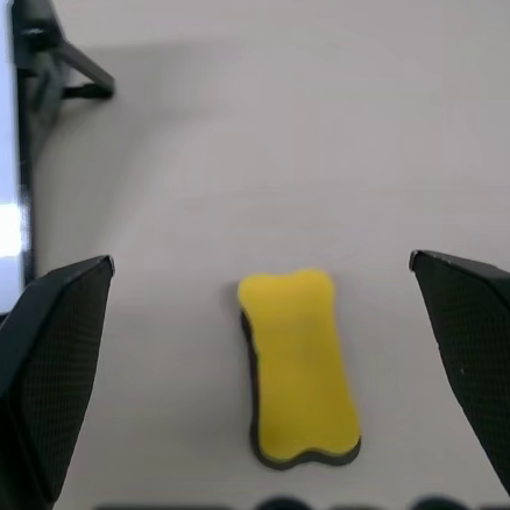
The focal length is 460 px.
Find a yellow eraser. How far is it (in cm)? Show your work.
Position in the image: (305, 419)
Endpoints: (290, 274), (307, 462)
Size in pixels = sqrt((307 - 290)**2 + (462 - 274)**2) = 189 px
True size ~ 6.9 cm
Depth = focal length * true size / size in pixels = 460 * 6.9 / 189 = 16.8 cm
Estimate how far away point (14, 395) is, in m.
0.059
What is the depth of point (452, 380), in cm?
8.9
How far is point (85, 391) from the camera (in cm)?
8.5
